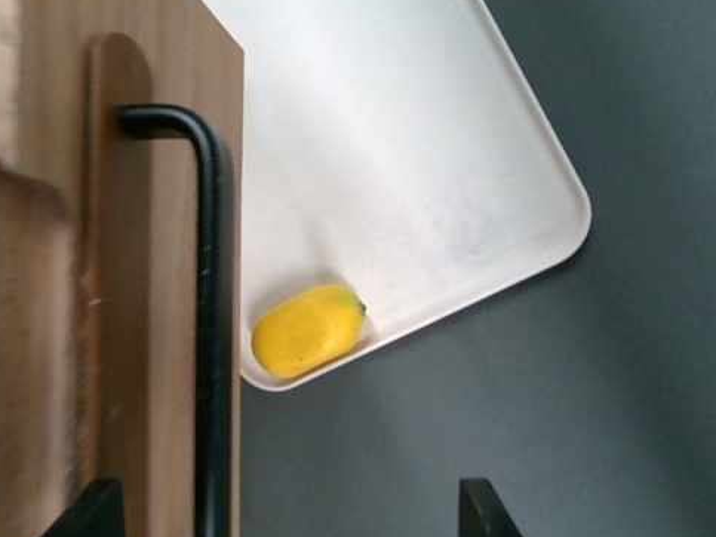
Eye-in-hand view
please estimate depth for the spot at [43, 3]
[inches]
Relative to the camera, the spot at [43, 3] sits at a depth of 5.5 inches.
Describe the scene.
A yellow fruit sits in the corner of a white tray on a dark gray surface. On the left, a wooden object with a black bar handle covers part of the tray. Two dark gripper tips show at the bottom edge.
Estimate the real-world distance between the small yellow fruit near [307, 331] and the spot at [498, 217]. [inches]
The actual distance between the small yellow fruit near [307, 331] and the spot at [498, 217] is close to 5.9 inches.
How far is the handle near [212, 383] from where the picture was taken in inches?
The camera's distance to the handle near [212, 383] comes out to 5.5 inches.
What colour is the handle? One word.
Black
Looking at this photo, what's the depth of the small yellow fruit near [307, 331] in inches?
The camera's distance to the small yellow fruit near [307, 331] comes out to 14.6 inches.
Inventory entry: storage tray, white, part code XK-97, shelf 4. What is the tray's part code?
The tray's part code is XK-97.
